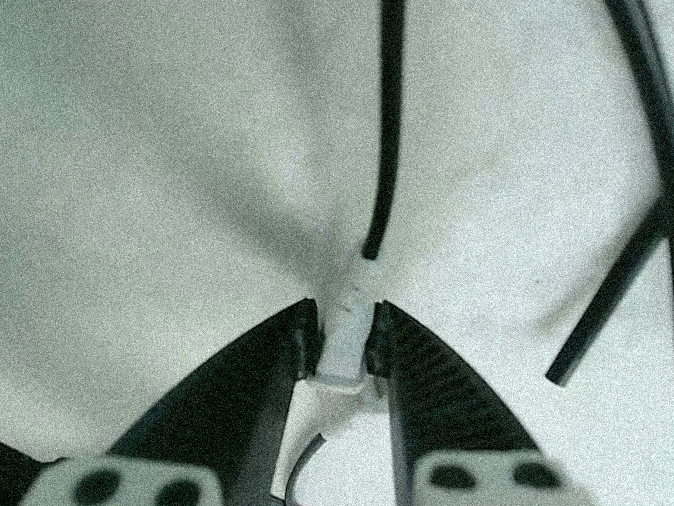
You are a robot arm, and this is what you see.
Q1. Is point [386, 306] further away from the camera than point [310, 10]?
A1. Yep

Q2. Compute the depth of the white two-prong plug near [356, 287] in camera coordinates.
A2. 0.115 meters

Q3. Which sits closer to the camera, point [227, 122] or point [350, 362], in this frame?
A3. Point [227, 122]

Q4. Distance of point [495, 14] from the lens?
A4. 0.081 meters

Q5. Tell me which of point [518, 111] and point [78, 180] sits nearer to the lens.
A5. Point [518, 111]

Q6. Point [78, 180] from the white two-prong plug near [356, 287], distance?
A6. 0.067 meters

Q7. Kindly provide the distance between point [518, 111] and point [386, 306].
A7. 0.053 meters

